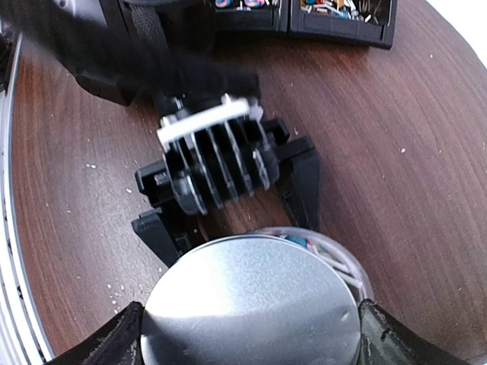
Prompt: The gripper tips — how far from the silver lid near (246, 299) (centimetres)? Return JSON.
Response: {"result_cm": 1.9}

